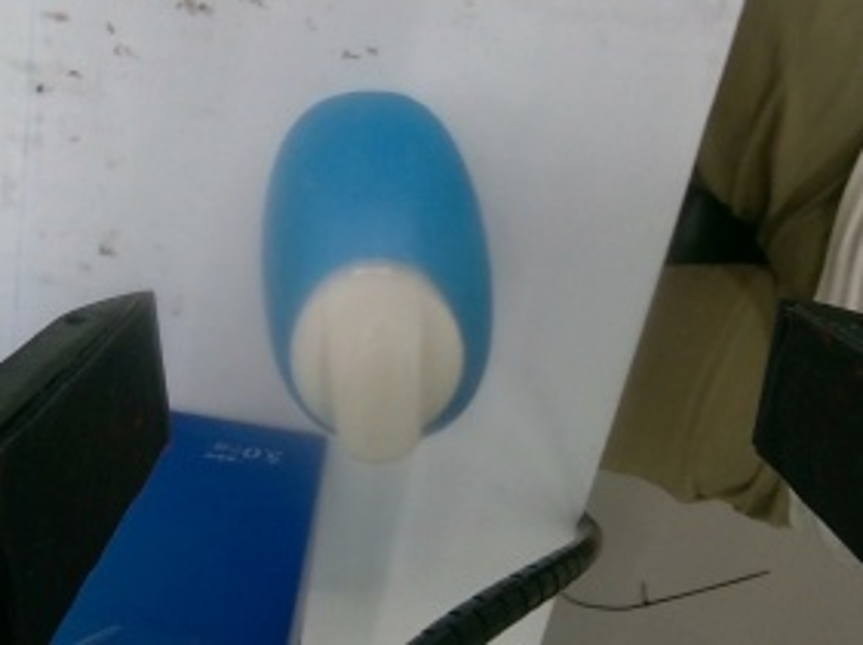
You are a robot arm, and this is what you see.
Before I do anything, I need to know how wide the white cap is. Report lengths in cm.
3.4
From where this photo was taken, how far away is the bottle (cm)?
13.5
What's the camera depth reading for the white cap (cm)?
11.6
